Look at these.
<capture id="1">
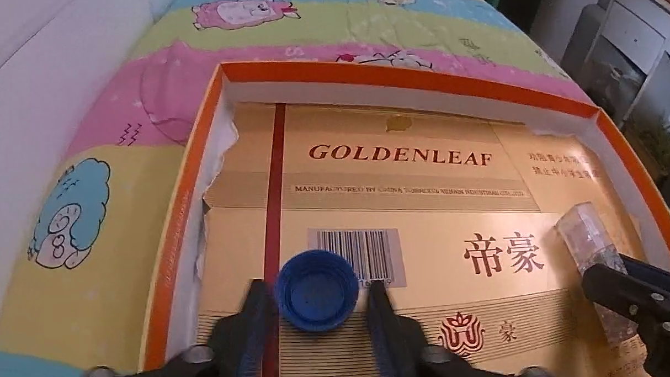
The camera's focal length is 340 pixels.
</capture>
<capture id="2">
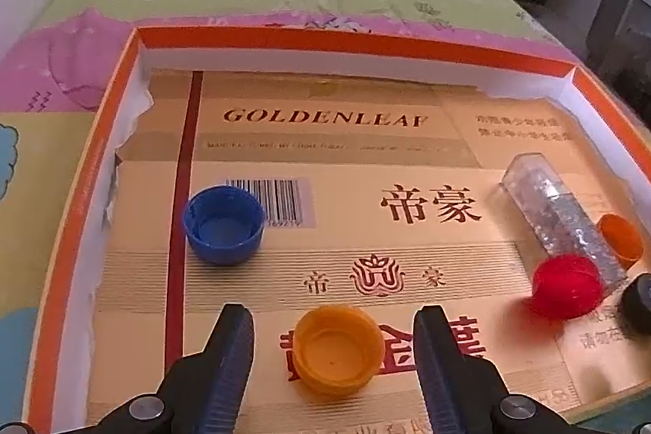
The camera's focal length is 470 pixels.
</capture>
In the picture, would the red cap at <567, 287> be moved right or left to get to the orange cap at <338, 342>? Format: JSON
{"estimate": "left"}

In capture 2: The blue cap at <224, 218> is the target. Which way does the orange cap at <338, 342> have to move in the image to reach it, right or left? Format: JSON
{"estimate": "left"}

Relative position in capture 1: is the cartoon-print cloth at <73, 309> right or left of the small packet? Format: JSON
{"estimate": "left"}

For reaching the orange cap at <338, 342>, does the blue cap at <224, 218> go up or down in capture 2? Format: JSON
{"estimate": "down"}

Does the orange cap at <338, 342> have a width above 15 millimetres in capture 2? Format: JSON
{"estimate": true}

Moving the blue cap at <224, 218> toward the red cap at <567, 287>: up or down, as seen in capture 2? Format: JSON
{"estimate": "down"}

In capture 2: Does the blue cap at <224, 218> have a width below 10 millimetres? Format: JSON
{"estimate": false}

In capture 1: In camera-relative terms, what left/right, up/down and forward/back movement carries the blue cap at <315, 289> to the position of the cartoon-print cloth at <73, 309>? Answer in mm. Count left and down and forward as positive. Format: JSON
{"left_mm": 110, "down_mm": 15, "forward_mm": -8}

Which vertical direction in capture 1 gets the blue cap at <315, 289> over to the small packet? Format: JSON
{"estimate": "up"}

